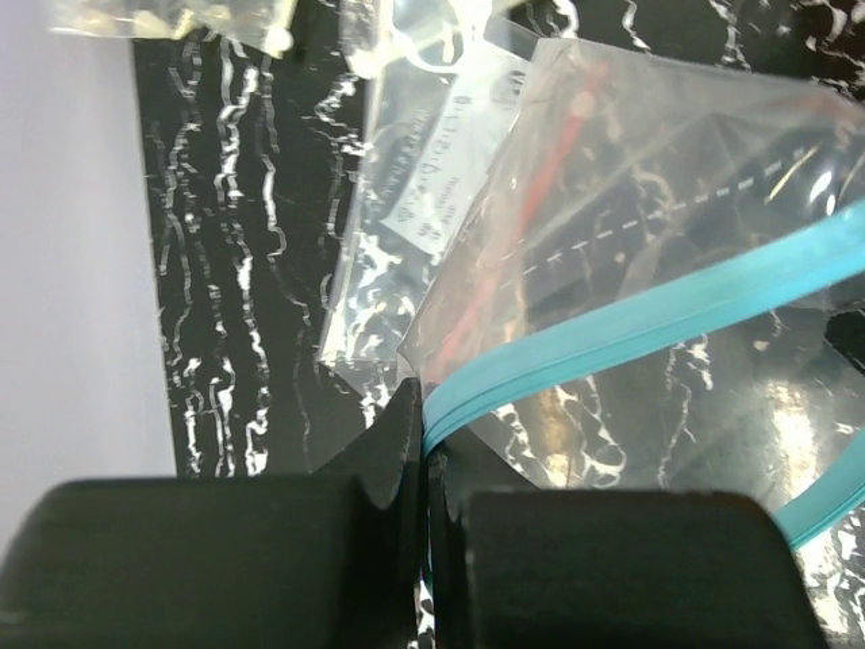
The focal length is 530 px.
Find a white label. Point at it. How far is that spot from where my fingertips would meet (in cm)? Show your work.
Where the fingertips would meet: at (427, 398), depth ≈ 14.9 cm
White label: at (479, 114), depth ≈ 34.7 cm
Ahead = object depth − fingertip depth = 34.7 − 14.9 = 19.8 cm
Right of the fingertips ≈ 3.1 cm
Down from the fingertips ≈ -16.1 cm
Distance = √(ahead² + right² + down²) = √(19.8² + 3.1² + (-16.1)²) = 25.7 cm
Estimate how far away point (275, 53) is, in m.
0.405
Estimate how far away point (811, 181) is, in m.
0.280
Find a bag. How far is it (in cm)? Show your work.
Location: (437, 125)
Edges: (324, 361), (464, 52)
Size in pixels = √((464 − 324)² + (361 − 52)²) = 339 px
Real size ≈ 24.0 cm
Depth = focal length × real size ÷ size in pixels = 530 × 24.0 ÷ 339 = 37.5 cm
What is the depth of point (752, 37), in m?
0.287
